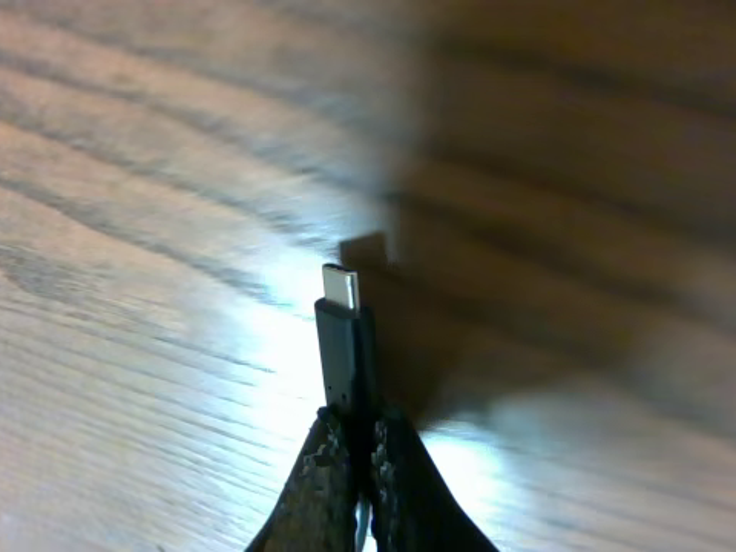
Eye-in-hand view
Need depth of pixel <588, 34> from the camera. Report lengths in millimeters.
Estimated at 68 millimeters.
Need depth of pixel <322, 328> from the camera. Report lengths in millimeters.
Estimated at 89 millimeters.
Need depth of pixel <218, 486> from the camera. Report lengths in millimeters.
Estimated at 118 millimeters.
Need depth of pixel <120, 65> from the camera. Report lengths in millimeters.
Estimated at 83 millimeters.
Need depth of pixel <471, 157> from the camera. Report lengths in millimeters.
Estimated at 77 millimeters.
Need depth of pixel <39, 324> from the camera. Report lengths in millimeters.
Estimated at 111 millimeters.
